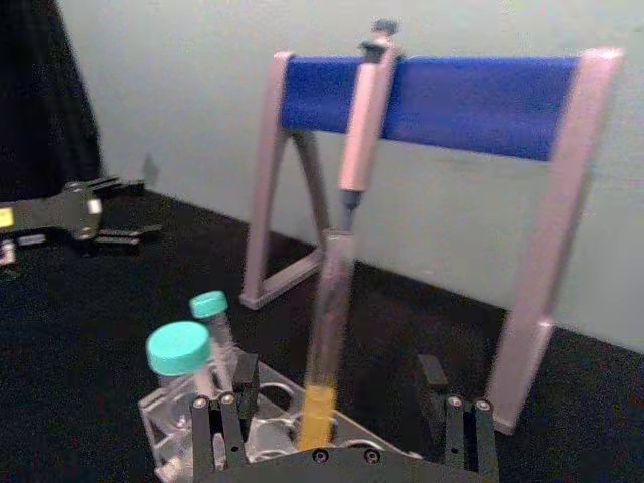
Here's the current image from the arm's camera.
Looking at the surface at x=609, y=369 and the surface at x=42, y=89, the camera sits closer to the surface at x=609, y=369.
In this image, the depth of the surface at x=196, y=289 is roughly 508mm.
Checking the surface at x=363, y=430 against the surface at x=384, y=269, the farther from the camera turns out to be the surface at x=384, y=269.
